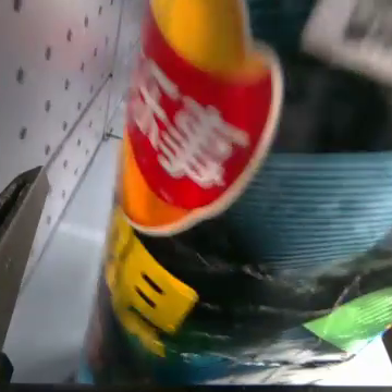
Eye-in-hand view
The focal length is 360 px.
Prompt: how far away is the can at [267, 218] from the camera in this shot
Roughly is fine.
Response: about 4 centimetres

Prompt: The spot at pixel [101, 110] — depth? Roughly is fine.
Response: about 27 centimetres

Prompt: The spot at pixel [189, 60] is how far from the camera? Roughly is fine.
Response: about 4 centimetres

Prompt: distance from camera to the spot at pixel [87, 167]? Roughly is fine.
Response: about 26 centimetres

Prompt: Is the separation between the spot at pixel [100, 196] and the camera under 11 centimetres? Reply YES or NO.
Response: NO

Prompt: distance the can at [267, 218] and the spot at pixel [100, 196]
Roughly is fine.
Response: about 22 centimetres

